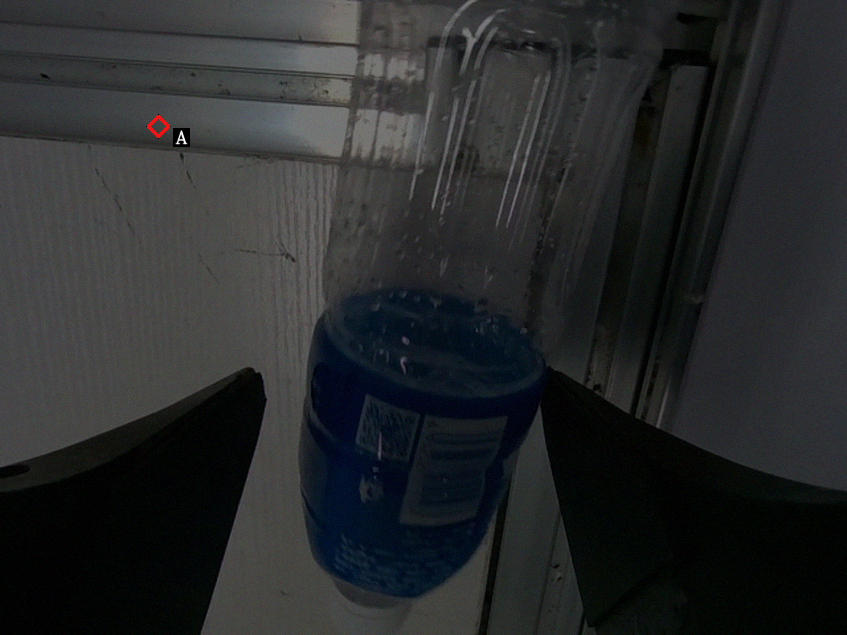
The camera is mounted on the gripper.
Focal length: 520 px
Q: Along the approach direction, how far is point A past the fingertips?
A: Around 8 cm to go.
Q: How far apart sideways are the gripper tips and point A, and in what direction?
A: 8 cm to the left, approximately.
